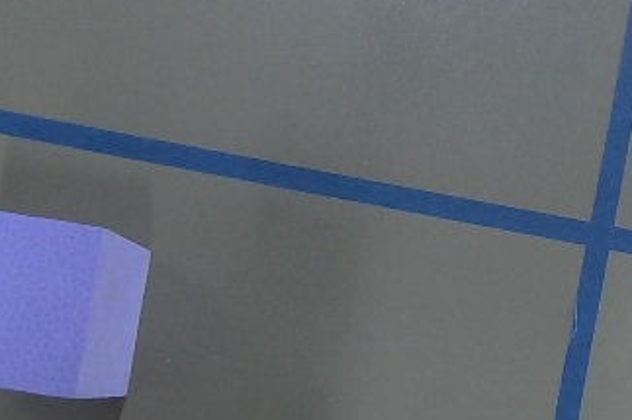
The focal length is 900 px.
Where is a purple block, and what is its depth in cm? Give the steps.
Location: (28, 303)
Endpoints: (14, 389), (42, 218)
Span in pixels = sqrt((42 - 14)^2 + (389 - 218)^2) = 173 px
True span ≈ 6.0 cm
Depth = focal length * true span / span in pixels = 900 * 6.0 / 173 = 31.2 cm
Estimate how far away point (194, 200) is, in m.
0.377
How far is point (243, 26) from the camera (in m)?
0.382
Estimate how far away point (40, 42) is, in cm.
37.9
